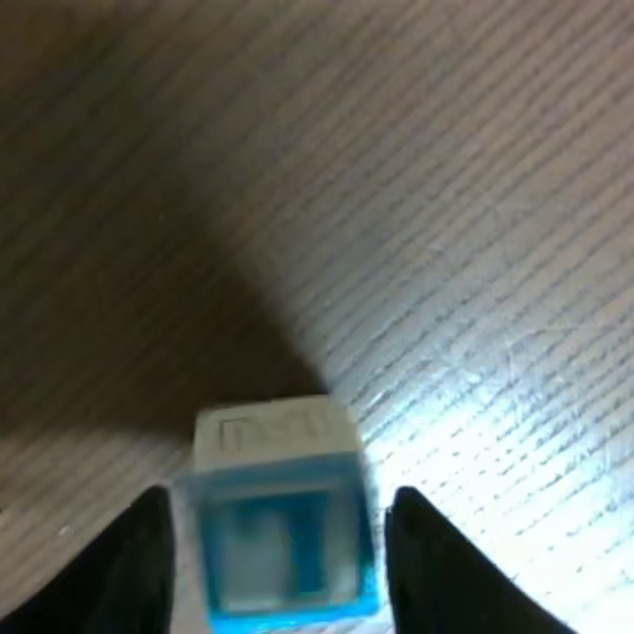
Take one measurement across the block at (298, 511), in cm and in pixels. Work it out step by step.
Actual size ≈ 2.7 cm
Endpoints: (197, 525), (367, 503)
Apparent size = √((367 − 197)² + (525 − 503)²) = 171 px
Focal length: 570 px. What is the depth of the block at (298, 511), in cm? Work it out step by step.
Distance = focal length × actual size ÷ apparent size = 570 × 2.7 ÷ 171 = 9.0 cm
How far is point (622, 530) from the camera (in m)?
0.133
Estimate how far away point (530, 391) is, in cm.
12.5
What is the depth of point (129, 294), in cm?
11.8
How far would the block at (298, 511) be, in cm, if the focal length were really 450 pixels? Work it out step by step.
Distance = focal length × actual size ÷ apparent size = 450 × 2.7 ÷ 171 = 7.1 cm
